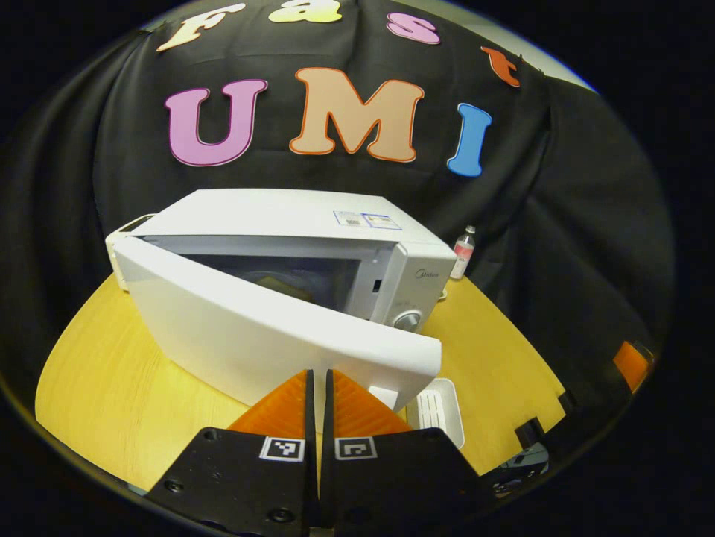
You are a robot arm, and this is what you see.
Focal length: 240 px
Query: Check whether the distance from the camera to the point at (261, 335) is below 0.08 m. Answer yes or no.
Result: no
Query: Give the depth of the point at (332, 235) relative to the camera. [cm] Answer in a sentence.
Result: The z-distance from the camera to the point at (332, 235) is 25.0 cm.
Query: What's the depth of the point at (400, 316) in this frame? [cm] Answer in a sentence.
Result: The estimated depth of the point at (400, 316) from the camera is 30.7 cm.
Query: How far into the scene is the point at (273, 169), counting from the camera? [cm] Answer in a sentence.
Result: Relative to the camera, the point at (273, 169) sits at a depth of 56.4 cm.
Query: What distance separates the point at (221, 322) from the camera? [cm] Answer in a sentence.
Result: The camera is separated from the point at (221, 322) by 14.5 cm.
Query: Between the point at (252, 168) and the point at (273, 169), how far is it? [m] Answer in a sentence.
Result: The Euclidean distance from the point at (273, 169) to the point at (252, 168) measures 0.062 m.
